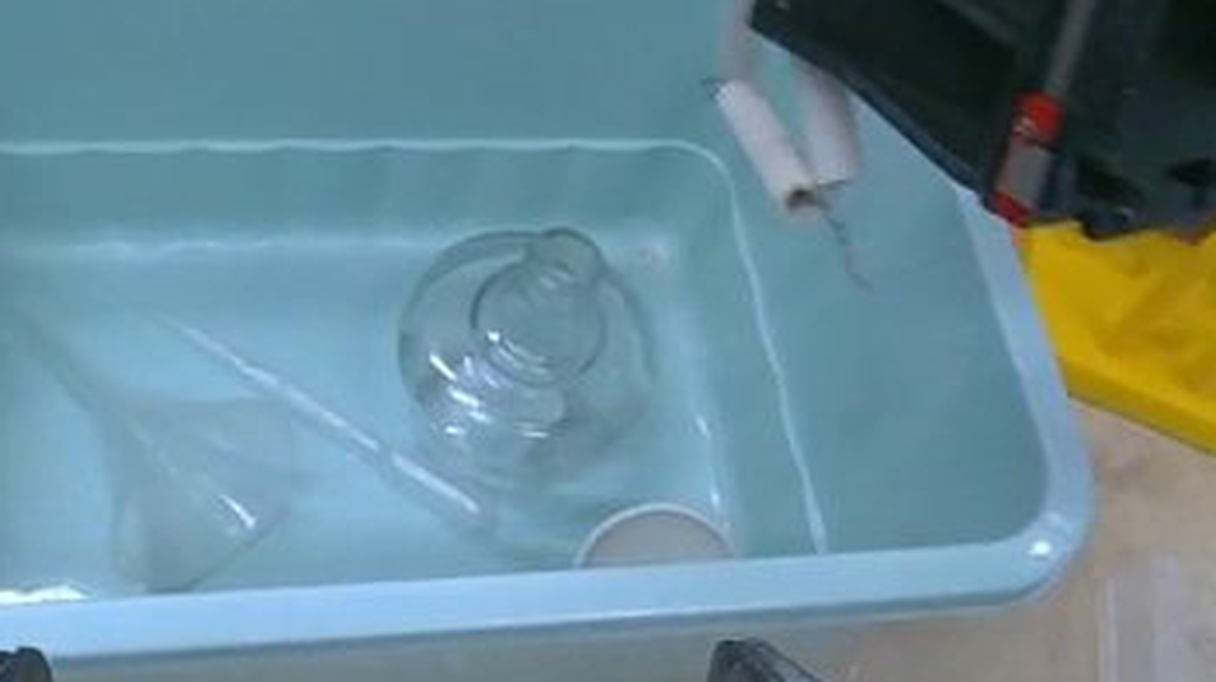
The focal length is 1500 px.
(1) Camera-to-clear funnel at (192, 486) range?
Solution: 45.2 cm.
